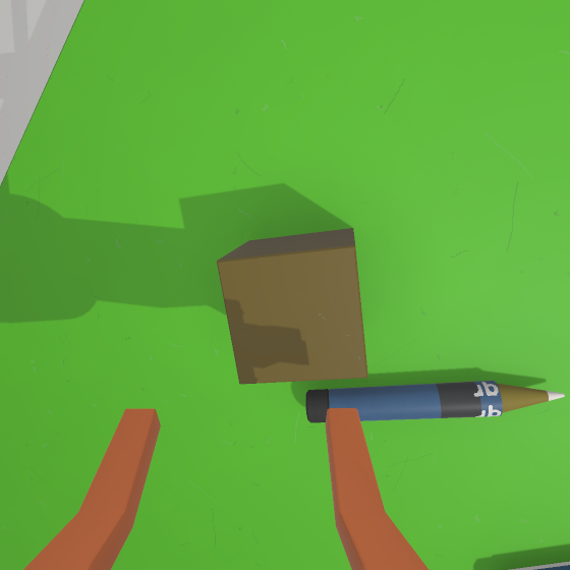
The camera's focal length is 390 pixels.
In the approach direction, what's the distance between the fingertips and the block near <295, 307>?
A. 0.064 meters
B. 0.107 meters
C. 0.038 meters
C
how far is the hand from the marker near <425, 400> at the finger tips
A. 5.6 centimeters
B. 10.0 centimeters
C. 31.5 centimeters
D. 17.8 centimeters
B
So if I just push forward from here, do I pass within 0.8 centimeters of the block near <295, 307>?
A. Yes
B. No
B
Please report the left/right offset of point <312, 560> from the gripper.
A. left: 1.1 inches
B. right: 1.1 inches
B
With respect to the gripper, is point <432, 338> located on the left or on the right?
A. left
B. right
B
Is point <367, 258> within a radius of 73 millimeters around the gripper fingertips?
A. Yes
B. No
B
